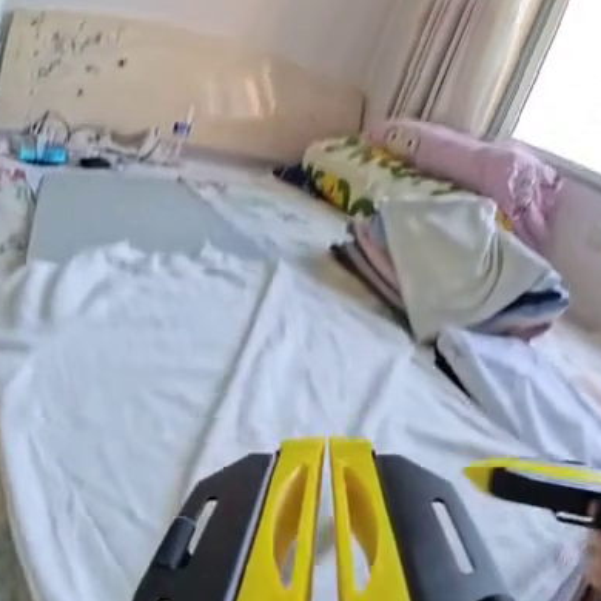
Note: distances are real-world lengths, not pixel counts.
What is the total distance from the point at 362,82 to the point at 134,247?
214.0 cm

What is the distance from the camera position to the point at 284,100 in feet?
7.240

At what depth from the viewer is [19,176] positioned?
42.93 inches

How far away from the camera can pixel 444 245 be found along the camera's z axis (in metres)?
0.778

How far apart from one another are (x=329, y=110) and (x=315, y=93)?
127 millimetres

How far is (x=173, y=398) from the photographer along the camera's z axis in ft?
1.206

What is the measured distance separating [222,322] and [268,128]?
1927 millimetres

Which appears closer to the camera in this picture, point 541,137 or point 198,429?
point 198,429

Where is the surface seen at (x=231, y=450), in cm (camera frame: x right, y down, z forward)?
(-5.5, 11.5, 32.3)

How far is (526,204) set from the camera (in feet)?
4.597

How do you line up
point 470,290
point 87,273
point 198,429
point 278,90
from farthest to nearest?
point 278,90
point 470,290
point 87,273
point 198,429

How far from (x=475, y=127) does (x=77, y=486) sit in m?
2.076

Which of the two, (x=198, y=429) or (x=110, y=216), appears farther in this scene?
(x=110, y=216)

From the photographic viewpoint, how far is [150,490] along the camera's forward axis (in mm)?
268

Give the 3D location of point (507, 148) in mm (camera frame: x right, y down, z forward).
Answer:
(685, -559, 1384)

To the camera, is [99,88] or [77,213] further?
[99,88]

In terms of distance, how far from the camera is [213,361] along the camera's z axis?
17.31 inches

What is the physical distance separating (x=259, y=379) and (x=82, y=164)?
49.04 inches

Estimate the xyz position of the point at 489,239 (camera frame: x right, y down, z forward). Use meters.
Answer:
(0.341, -0.126, 0.763)

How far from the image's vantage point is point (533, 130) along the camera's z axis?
6.043 ft

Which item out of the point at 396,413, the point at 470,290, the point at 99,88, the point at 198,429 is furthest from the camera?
the point at 99,88

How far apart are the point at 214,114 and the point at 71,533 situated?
2110mm

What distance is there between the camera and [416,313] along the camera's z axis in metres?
0.708
